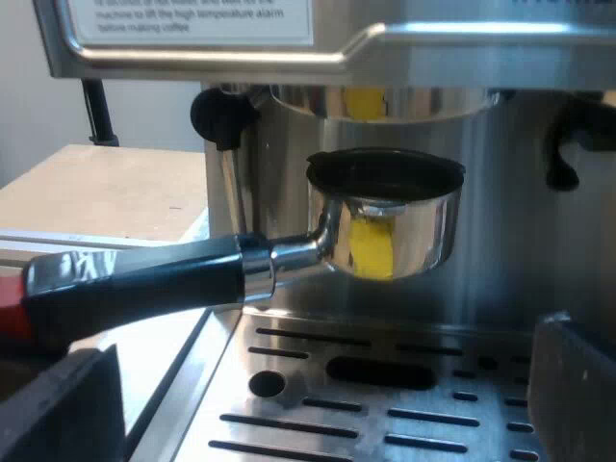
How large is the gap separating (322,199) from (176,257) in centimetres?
5.9

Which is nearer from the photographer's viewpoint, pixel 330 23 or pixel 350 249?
pixel 330 23

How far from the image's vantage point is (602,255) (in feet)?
0.969

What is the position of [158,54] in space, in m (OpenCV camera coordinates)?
(-0.045, -0.054, 0.170)

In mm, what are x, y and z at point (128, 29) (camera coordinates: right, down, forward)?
(-53, -60, 168)

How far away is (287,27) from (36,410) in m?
0.119

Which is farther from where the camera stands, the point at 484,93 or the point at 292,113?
the point at 292,113

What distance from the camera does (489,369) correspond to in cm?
30.2

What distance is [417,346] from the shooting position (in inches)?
12.59

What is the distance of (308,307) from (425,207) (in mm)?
144

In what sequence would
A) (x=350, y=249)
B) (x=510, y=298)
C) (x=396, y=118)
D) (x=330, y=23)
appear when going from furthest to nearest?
(x=510, y=298) > (x=350, y=249) > (x=396, y=118) > (x=330, y=23)

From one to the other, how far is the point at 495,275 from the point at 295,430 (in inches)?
5.15

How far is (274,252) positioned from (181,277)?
37 mm

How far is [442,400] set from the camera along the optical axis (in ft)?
0.936

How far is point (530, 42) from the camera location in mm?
150

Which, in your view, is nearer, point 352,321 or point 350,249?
point 350,249

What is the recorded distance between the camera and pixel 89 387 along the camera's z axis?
0.088m

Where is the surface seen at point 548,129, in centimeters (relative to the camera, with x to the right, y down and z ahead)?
(10.4, -5.1, 26.7)

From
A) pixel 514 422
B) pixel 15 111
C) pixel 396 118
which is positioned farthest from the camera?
pixel 15 111

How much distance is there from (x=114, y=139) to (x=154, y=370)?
614 millimetres

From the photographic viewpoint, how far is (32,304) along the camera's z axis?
0.194 metres

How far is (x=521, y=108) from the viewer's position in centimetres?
27.0

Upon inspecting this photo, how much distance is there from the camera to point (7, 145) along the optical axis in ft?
4.339
